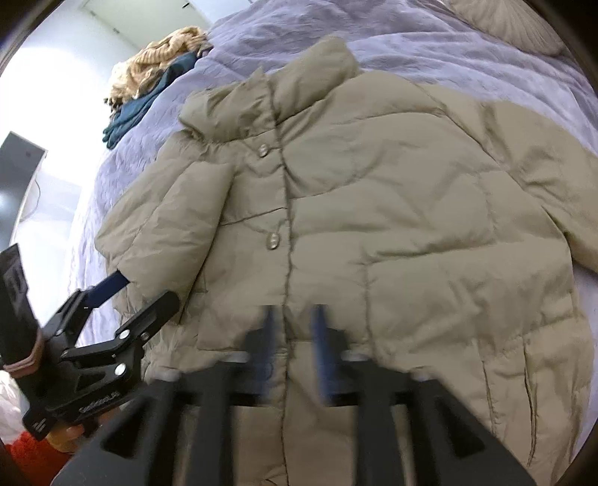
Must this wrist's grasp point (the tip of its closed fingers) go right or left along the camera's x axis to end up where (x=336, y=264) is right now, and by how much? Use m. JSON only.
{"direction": "right", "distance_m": 0.029}

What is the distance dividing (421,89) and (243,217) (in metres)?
0.227

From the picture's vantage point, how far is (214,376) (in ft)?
0.225

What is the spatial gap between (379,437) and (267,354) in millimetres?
54

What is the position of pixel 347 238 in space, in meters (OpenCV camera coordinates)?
(0.039, -0.012, 0.160)

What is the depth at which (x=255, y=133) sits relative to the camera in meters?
0.221

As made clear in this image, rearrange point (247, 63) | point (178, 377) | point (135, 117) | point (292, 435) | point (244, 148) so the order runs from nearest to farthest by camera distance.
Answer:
point (178, 377)
point (292, 435)
point (244, 148)
point (247, 63)
point (135, 117)

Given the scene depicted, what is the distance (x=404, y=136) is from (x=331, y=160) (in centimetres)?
6.5

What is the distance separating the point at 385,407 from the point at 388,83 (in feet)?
0.836

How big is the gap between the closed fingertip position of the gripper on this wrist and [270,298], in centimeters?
4.7

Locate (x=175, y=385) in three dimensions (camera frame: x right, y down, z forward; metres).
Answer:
(-0.041, 0.045, 0.063)

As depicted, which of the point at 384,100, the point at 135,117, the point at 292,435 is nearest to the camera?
the point at 292,435

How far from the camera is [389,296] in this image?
0.455 ft

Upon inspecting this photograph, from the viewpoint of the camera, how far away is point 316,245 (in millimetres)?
170

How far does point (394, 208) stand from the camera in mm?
147

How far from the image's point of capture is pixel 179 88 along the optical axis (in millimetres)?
333

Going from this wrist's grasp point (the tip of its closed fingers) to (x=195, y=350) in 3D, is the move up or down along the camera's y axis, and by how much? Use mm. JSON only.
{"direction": "down", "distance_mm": 51}

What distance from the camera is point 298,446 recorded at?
0.122 metres

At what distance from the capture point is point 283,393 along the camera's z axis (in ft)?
0.474

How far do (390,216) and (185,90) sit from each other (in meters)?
0.447

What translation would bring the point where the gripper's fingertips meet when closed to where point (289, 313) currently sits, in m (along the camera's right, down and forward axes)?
(-0.004, 0.006, 0.036)

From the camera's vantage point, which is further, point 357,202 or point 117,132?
point 117,132

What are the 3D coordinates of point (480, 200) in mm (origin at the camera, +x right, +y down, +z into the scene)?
(126, -37, 113)

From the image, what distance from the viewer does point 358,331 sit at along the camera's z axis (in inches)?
5.58

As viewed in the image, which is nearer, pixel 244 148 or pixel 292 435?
pixel 292 435

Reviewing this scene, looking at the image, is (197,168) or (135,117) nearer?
(197,168)

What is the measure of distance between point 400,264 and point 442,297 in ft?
0.119
